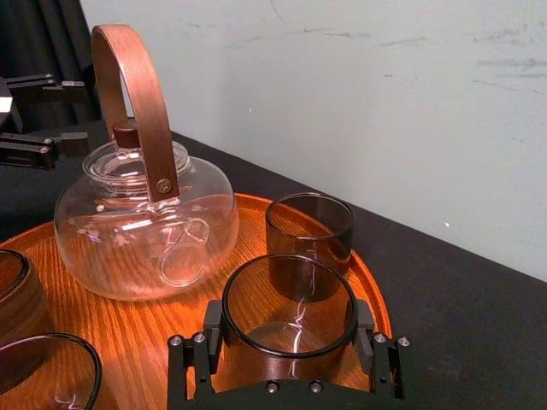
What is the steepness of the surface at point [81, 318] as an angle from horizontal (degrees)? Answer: 0
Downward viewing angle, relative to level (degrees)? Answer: 28
